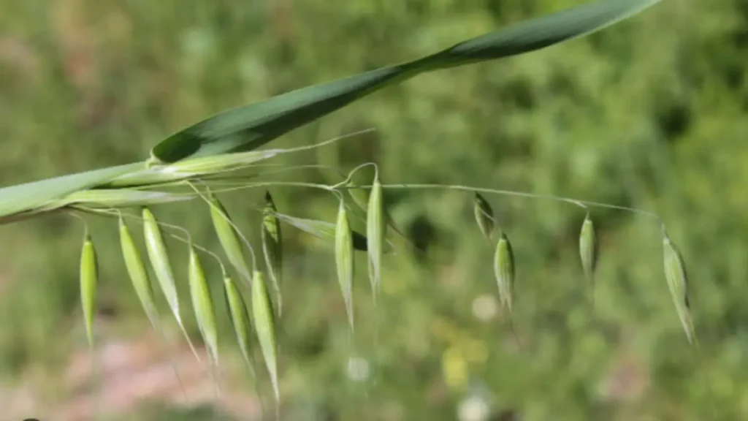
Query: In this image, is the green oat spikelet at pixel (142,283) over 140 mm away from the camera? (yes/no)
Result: yes
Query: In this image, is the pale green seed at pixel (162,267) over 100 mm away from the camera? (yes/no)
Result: yes
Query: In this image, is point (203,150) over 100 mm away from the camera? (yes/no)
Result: yes
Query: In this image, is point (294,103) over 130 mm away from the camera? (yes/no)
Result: yes
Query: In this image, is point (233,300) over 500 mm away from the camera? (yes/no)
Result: no
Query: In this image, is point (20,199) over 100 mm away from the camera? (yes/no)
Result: yes
